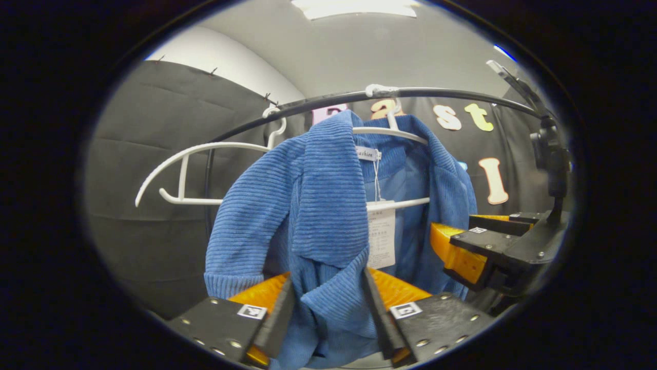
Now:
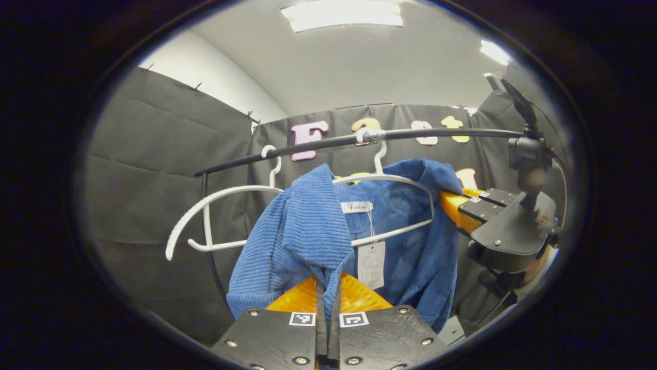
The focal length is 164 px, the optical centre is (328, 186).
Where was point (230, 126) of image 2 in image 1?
[247, 107]
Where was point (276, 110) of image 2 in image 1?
[295, 93]
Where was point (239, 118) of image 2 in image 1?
[256, 99]
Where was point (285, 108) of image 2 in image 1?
[304, 92]
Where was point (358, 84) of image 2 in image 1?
[379, 70]
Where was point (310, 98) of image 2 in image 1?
[331, 83]
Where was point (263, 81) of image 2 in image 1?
[282, 66]
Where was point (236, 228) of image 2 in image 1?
hidden
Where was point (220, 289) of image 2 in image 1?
hidden
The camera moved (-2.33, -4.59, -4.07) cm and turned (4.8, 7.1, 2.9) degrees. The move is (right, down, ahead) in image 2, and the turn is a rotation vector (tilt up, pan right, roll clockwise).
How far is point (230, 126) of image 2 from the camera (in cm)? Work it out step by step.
Same point in image 1: (247, 107)
Lens distortion: too large to triangulate
Depth by eye ≈ 100.2 cm
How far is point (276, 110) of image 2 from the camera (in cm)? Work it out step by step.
Same point in image 1: (295, 93)
Lens distortion: too large to triangulate
Depth by eye ≈ 219.6 cm
